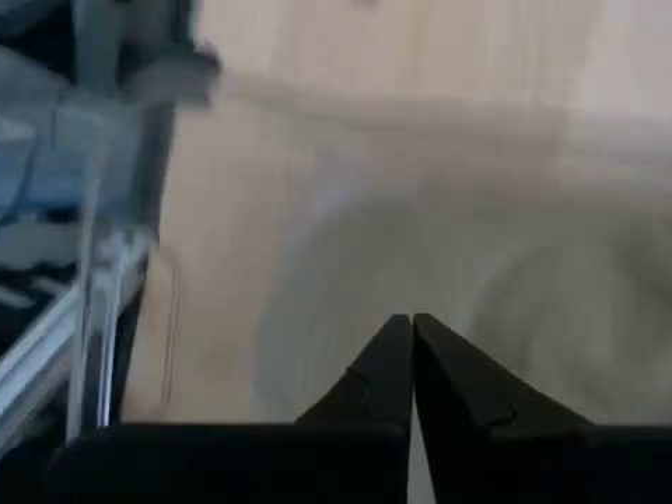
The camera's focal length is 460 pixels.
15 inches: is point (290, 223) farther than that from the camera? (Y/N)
N.
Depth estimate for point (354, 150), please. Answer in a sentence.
The image puts point (354, 150) at a depth of 8.1 inches.
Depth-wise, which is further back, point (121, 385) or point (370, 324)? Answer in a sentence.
Comparing how far point (121, 385) and point (370, 324) are from the camera, the farther is point (121, 385).
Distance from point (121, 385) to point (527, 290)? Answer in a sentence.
The straight-line distance between point (527, 290) and point (121, 385) is 8.6 inches.
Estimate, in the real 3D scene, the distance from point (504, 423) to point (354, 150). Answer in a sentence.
A string stretched from point (504, 423) to point (354, 150) would measure 6.5 inches.
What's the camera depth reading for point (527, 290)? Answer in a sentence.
Looking through the camera, point (527, 290) is about 7.3 inches away.
